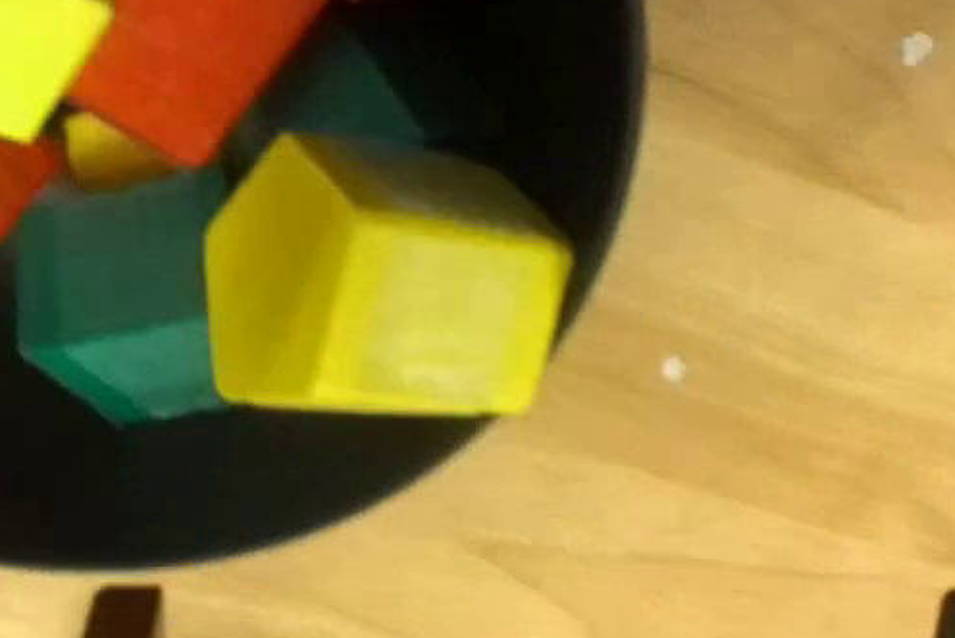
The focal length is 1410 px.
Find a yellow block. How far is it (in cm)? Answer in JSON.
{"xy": [389, 265], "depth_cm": 18.2}
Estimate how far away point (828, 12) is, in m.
0.24
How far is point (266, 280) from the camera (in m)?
0.20
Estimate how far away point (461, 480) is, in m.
0.32
